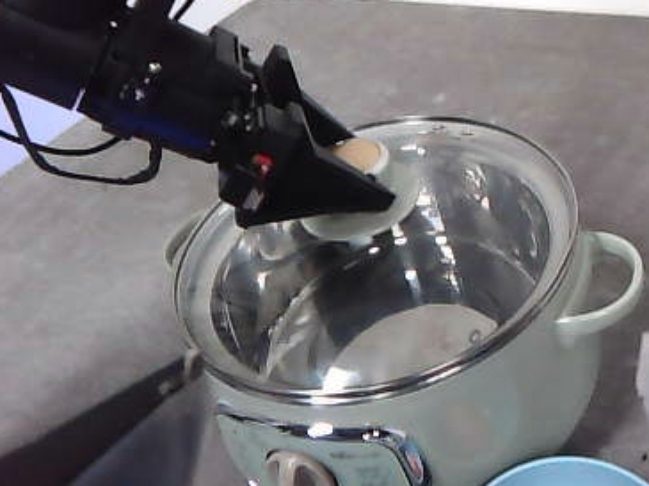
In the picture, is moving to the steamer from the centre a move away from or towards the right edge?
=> Towards
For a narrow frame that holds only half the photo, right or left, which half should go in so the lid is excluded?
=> Left
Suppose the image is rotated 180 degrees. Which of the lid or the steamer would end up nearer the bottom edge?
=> The lid
